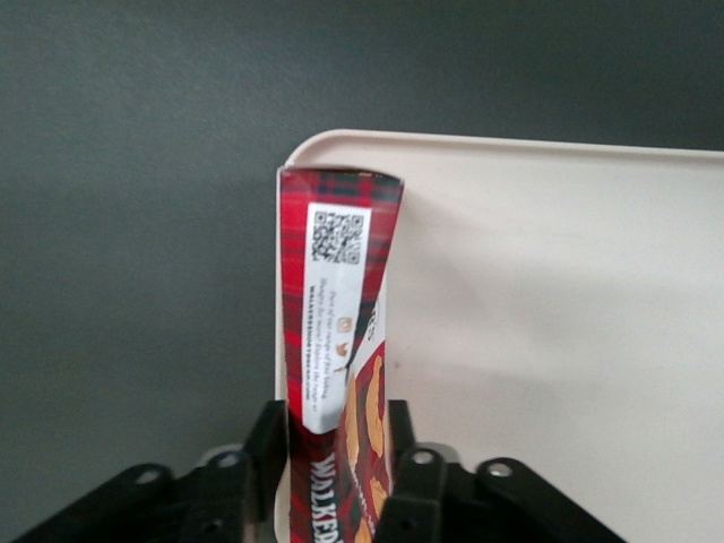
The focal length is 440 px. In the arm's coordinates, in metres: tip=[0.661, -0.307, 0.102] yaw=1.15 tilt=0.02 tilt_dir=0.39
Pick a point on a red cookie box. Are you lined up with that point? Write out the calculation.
Red cookie box: pixel (337, 283)
Going straight down, the gripper lands at: (332, 417)
Offset right in the image: about 0.004 m
Offset up in the image: about 0.054 m
Image right, in the arm's axes = (cos(yaw), sin(yaw)) = (cos(1.15), sin(1.15)) = (0.408, 0.913)
Image up, in the arm's axes = (-sin(yaw), cos(yaw)) = (-0.913, 0.408)
Move = offset right * image right + offset up * image up = 0.004 * (0.408, 0.913) + 0.054 * (-0.913, 0.408) = (-0.048, 0.026) m
Goal = tip + move = (0.661, -0.307) + (-0.048, 0.026) = (0.613, -0.281) m
Length of the move = sqrt((-0.048)^2 + 0.026^2) = 0.055 m
Lined up (within 0.02 m)? 0.055 >= 0.02, so no
